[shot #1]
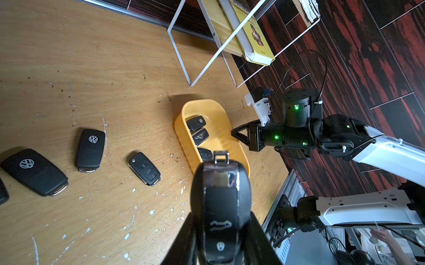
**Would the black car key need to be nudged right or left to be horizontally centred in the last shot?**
Right

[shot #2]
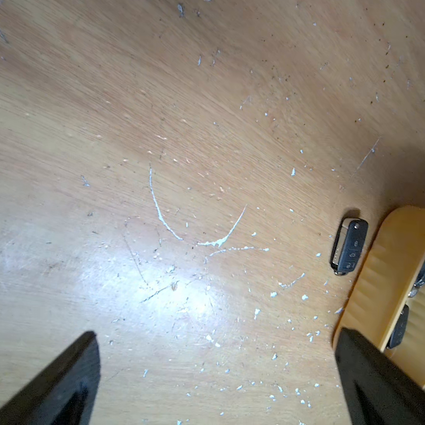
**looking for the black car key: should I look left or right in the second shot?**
Right

